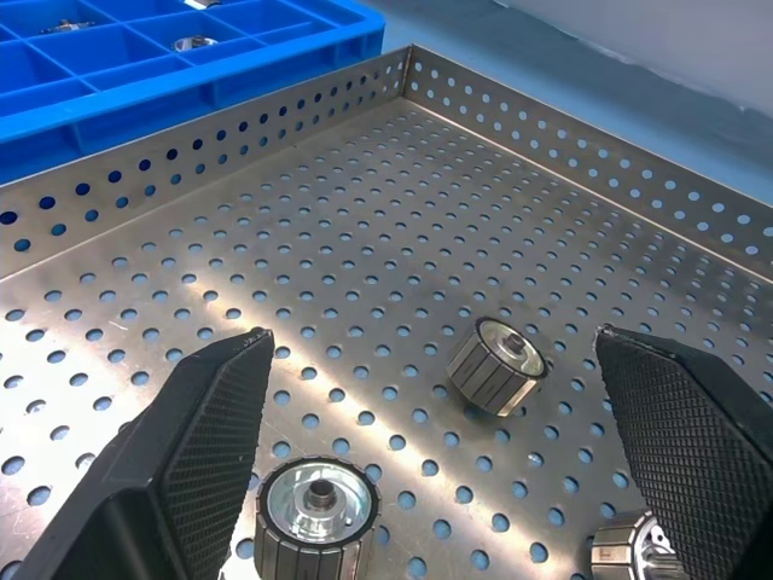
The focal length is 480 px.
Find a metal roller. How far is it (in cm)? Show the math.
Pixel: (318, 504)
Edges: (256, 518), (377, 518)
Size in pixels = 377 - 256 = 121 px
Physical size ≈ 3.5 cm
Distance from the camera = focal length * physical size / size in pixels = 480 * 3.5 / 121 = 13.9 cm
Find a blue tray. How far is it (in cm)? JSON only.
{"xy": [167, 87], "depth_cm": 24.1}
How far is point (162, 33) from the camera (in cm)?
32.9
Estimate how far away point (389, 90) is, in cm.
37.5
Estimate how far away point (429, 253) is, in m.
0.27
